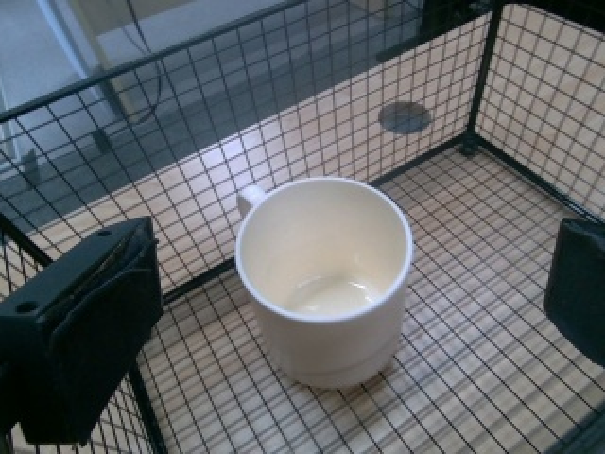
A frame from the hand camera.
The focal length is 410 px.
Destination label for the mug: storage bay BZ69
what is distance of the cup at (x=322, y=279) to the camera
Report lengths in inches.
=> In this image, the depth of the cup at (x=322, y=279) is roughly 11.0 inches.
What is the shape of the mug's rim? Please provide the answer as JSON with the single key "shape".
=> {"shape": "circular"}
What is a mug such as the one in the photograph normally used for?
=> It is normally used for holding and drinking beverages.
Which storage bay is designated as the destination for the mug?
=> Storage bay BZ69
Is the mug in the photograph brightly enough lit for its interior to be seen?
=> Yes, its interior is visible.
Does the spot at (x=437, y=212) lie beyond 6.4 inches of the camera? Write 1 for yes and 0 for no.
=> 1
What's the distance from my viewpoint to the spot at (x=362, y=176)? Report lengths in inches.
=> The range from the camera to the spot at (x=362, y=176) is 13.7 inches.
What distance is the small handle at (x=250, y=197) from the camera at? Report lengths in inches.
=> From the viewpoint of this photo, the small handle at (x=250, y=197) is 9.3 inches away.
